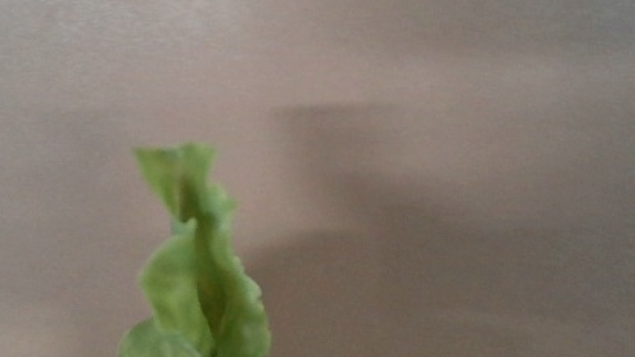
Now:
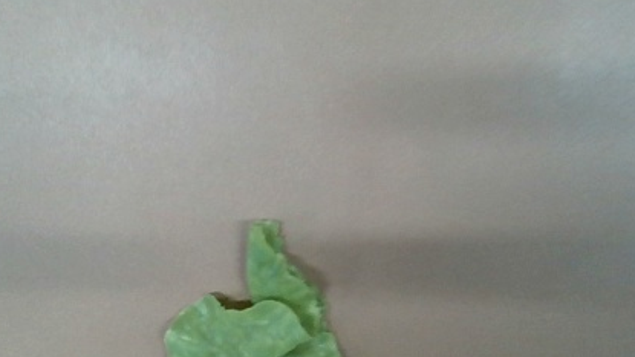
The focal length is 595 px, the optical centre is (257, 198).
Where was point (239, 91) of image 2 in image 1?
out of view
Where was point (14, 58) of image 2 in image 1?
out of view
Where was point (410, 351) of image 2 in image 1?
[343, 286]
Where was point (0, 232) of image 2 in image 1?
out of view
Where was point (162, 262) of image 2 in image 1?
out of view
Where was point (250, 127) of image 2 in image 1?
out of view
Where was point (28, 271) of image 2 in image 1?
out of view
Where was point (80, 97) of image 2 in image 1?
out of view
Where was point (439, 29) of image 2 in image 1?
out of view
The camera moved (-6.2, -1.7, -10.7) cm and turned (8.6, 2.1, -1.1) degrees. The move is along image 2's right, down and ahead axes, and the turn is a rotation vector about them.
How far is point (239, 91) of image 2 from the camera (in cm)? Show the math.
Same point in image 1: out of view, so can't triangulate
Depth ~ 31.7 cm
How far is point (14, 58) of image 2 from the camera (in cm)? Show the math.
Same point in image 1: out of view, so can't triangulate
Depth ~ 32.7 cm
